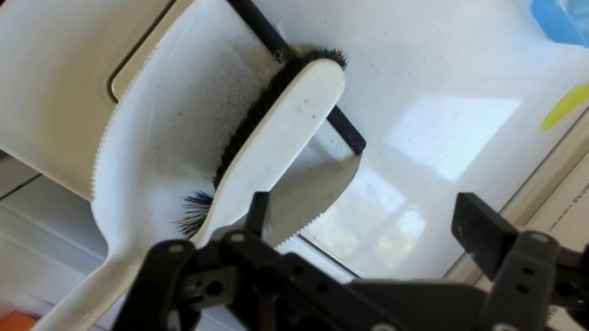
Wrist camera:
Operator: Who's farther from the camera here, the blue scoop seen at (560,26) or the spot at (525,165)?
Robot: the spot at (525,165)
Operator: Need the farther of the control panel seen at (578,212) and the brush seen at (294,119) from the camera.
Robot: the control panel
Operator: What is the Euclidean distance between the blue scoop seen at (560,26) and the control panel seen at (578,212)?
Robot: 21.7 cm
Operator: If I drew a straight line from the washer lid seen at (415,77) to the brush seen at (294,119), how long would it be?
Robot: 16.7 cm
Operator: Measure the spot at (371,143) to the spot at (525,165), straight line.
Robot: 22.0 cm
